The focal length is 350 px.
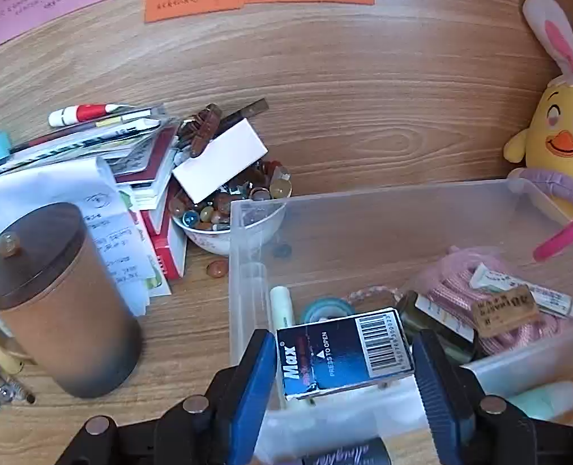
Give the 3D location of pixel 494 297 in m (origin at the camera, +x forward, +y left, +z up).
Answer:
(0.183, -0.126, -0.039)

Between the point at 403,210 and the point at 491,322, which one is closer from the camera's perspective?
the point at 491,322

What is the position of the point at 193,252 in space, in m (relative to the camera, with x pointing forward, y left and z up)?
(0.329, 0.090, -0.018)

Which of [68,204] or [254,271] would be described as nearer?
[68,204]

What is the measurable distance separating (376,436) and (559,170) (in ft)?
1.004

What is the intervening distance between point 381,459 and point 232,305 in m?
0.108

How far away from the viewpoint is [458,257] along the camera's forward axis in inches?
9.61

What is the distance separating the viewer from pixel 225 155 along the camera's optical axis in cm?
26.3

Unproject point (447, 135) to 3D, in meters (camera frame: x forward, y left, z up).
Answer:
(0.357, -0.180, 0.114)

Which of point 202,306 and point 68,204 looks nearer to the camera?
point 68,204

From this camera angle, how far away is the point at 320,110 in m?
0.326

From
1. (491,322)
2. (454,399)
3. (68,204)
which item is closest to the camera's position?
(454,399)

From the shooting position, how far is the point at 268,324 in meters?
0.229

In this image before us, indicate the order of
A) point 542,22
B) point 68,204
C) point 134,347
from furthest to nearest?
point 542,22
point 134,347
point 68,204

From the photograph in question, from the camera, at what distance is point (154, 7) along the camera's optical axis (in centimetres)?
24.3

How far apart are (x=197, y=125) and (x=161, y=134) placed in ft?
0.105

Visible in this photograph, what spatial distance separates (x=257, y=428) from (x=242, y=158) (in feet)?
0.705

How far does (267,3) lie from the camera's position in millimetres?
260

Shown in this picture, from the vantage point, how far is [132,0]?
0.770 ft

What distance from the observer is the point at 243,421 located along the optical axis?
0.075 m

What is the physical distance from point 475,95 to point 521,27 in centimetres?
10.8

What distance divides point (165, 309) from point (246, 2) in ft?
0.882

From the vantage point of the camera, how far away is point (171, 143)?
0.275 metres
